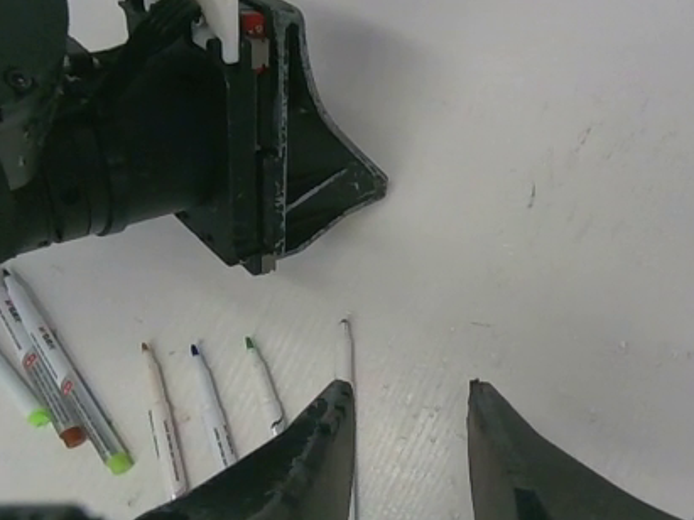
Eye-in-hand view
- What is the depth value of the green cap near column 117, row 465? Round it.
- 33 cm
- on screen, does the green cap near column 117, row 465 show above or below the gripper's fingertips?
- Below
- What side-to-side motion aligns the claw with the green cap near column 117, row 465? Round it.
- Left 15 cm
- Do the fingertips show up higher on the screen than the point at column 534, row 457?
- Yes
